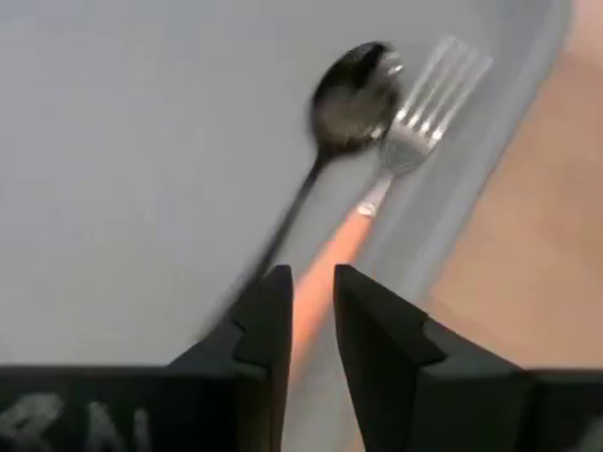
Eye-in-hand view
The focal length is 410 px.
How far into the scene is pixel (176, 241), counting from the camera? It's roughly 18.6 centimetres from the lens.
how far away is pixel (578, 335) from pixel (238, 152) My estimate is 16.7 centimetres.
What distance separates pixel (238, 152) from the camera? Roughly 19.2 centimetres from the viewpoint.
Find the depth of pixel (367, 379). It's roughly 8.0 centimetres from the lens.
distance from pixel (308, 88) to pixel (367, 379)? They're about 15.1 centimetres apart.
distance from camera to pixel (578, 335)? About 17.5 centimetres from the camera.
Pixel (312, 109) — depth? Maybe 18.7 centimetres.
